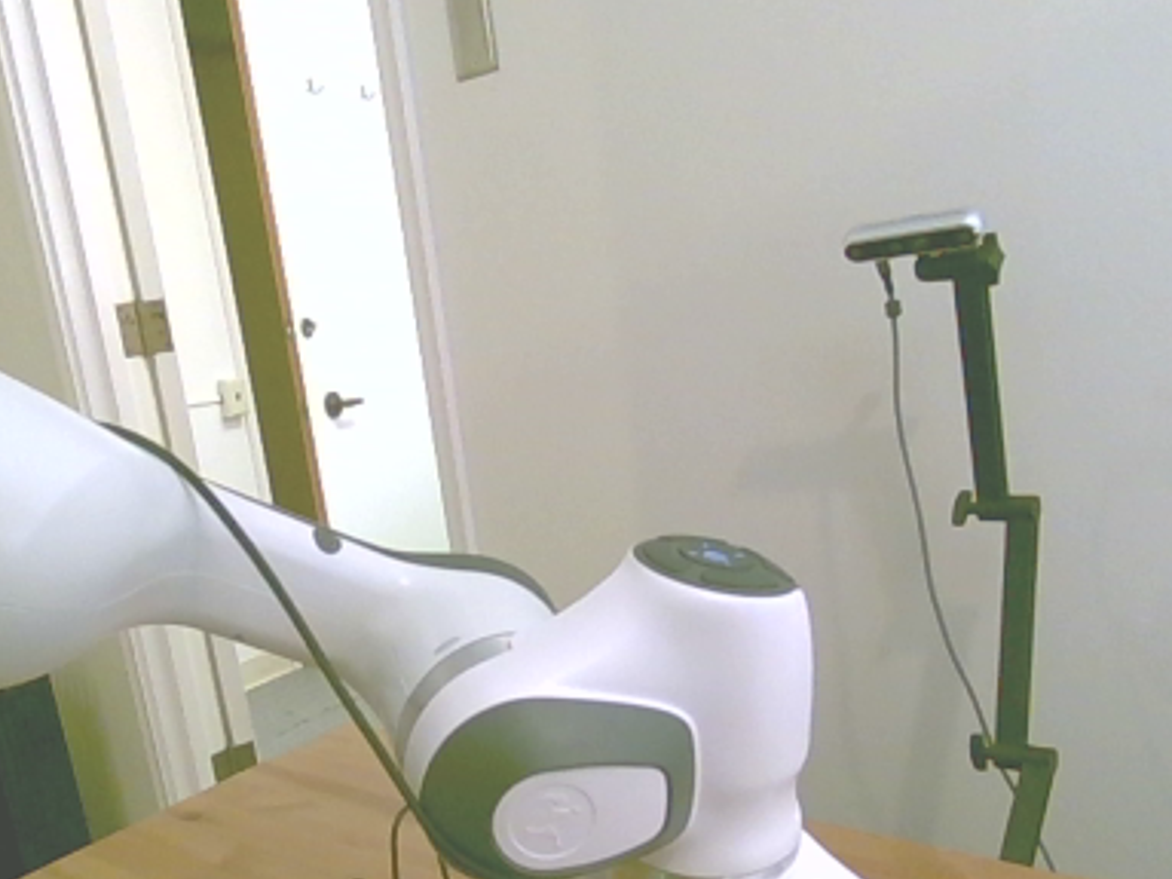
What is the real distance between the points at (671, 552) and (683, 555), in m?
0.005
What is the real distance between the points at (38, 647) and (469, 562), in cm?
22.0
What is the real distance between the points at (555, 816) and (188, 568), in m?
0.18
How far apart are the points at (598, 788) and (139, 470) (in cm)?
20.3
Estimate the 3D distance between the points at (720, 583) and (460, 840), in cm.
13.9
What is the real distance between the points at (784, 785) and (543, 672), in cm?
11.9
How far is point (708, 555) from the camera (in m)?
0.48
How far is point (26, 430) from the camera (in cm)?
37.4
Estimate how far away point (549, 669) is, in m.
0.46
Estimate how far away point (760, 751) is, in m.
0.48
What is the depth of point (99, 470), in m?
0.39
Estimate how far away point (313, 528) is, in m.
0.52
